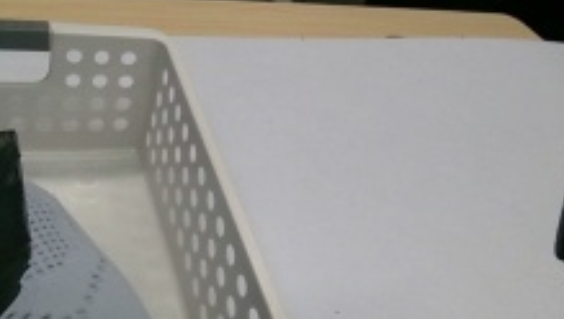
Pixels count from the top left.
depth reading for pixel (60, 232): 21.5 centimeters
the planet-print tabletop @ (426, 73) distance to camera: can't see any planet-print tabletop
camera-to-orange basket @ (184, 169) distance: not in the image
